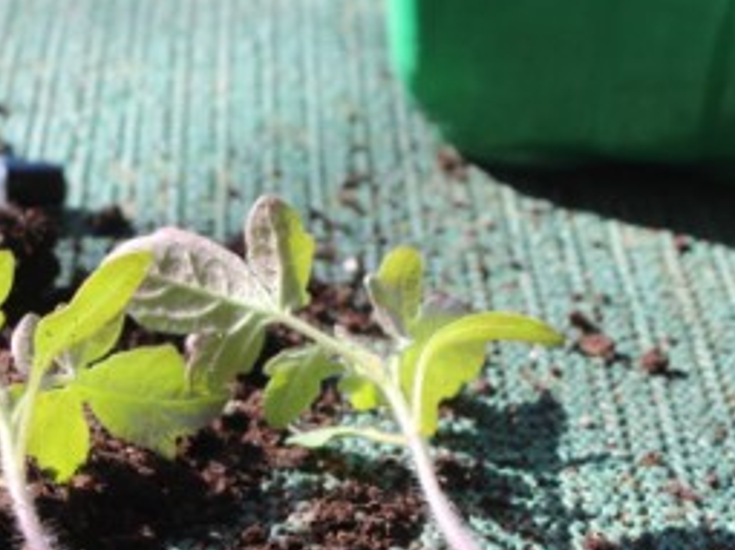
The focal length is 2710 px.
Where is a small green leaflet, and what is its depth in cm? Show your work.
Location: (194, 286)
Edge pixels: (108, 260), (272, 306)
Span in the image = √((272 − 108)² + (306 − 260)²) = 170 px
True span ≈ 2.3 cm
Distance from the camera = focal length × true span ÷ span in the image = 2710 × 2.3 ÷ 170 = 36.7 cm
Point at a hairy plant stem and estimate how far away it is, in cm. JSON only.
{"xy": [18, 479], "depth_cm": 35.7}
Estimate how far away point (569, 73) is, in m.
0.457
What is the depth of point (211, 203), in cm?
46.0
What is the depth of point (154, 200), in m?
0.460
